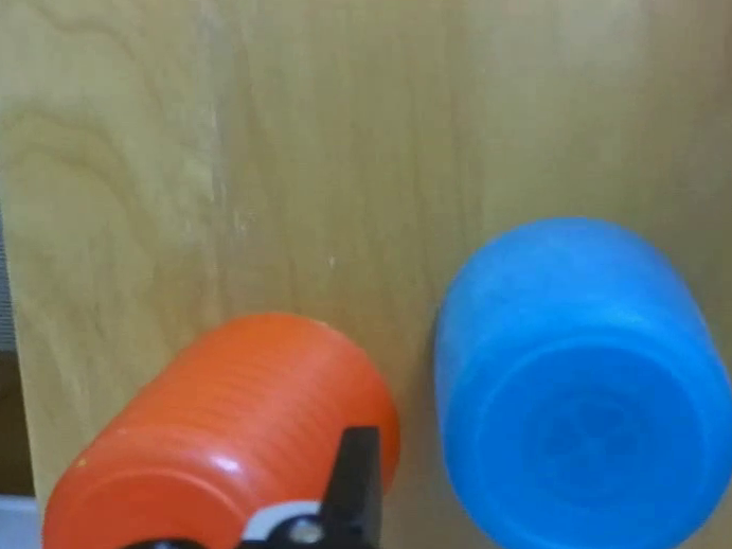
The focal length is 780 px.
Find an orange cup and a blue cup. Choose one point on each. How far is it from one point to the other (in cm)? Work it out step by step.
Orange cup: at (219, 444), depth ≈ 16.1 cm
Blue cup: at (583, 383), depth ≈ 15.1 cm
Gap in the image plane ≈ 7.4 cm
Depth gap = 16.1 - 15.1 = 1.0 cm
Distance = sqrt(gap in the image plane^2 + depth gap^2) = sqrt(7.4^2 + 1.0^2) = 7.5 cm
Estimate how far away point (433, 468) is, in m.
0.242
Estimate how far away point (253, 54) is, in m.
0.213
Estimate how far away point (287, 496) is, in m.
0.167
